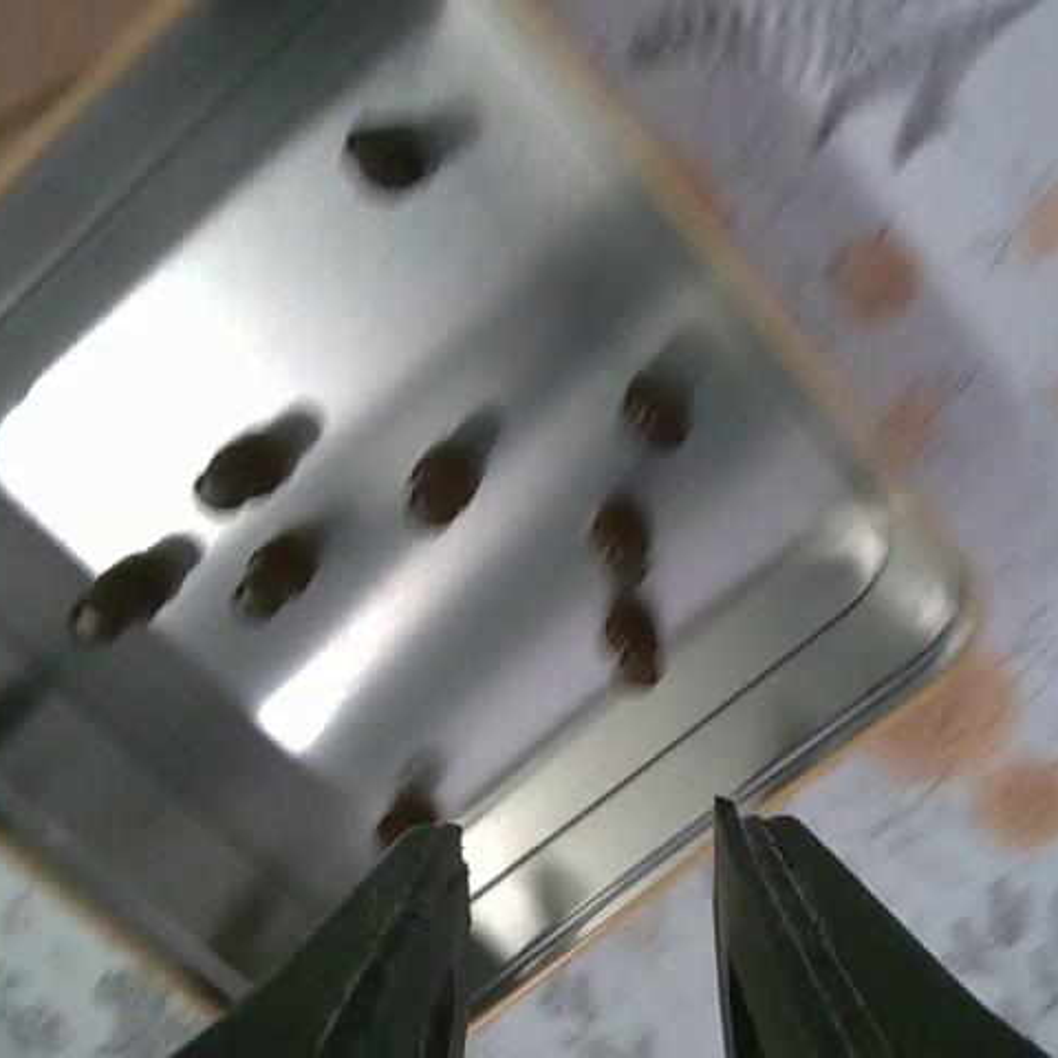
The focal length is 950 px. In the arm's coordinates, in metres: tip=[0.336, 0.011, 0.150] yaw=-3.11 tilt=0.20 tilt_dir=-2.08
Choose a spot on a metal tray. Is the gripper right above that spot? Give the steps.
Metal tray: at (195, 285)
Going straight down, the gripper lands at: (557, 526)
Gap right in the image ≈ -0.079 m
Gap up in the image ≈ 0.059 m
Image right, in the arm's axes = (cos(yaw), sin(yaw)) = (cos(-3.11), sin(-3.11)) = (-1.000, -0.032)
Image up, in the arm's axes = (-sin(yaw), cos(yaw)) = (0.032, -1.000)
Move = gap right × image right + gap up × image up = -0.079 × (-1.000, -0.032) + 0.059 × (0.032, -1.000) = (0.081, -0.056) m
Target = tip + move = (0.336, 0.011) + (0.081, -0.056) = (0.417, -0.045) m
Length of the move = √(0.081² + (-0.056)²) = 0.098 m
Lined up (within 0.02 m)? 0.098 ≥ 0.02, so no
